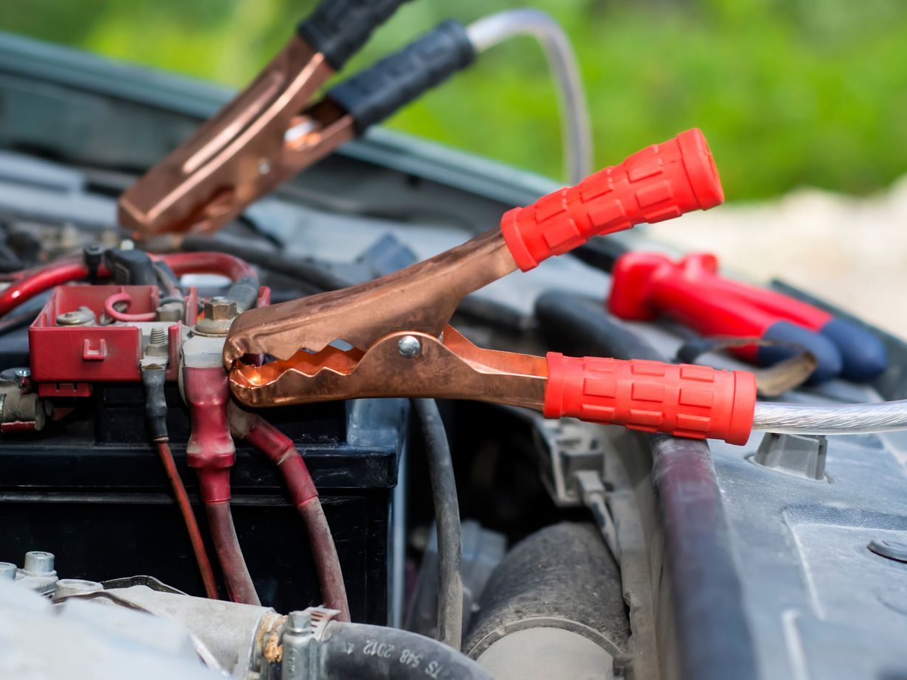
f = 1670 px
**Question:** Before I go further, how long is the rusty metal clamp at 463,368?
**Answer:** 16.5 centimeters

